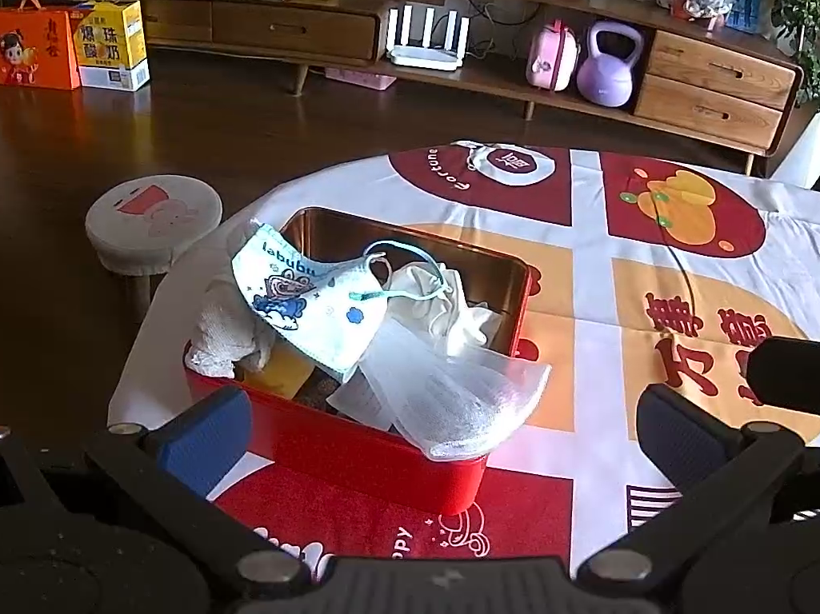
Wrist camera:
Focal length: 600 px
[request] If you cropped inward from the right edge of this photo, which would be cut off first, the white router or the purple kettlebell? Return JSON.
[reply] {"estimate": "the purple kettlebell"}
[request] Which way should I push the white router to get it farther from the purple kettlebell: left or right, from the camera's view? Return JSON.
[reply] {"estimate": "left"}
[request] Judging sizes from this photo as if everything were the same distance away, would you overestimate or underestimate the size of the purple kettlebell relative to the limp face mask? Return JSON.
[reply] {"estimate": "underestimate"}
